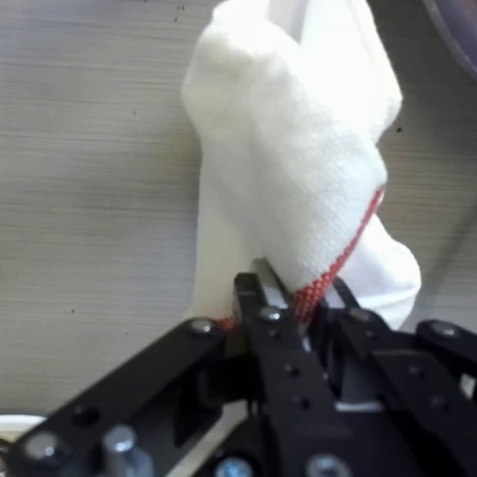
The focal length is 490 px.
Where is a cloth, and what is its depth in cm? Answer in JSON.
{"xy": [293, 101], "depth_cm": 13.5}
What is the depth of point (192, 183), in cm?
31.0
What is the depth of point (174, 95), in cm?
28.7
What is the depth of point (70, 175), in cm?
30.6
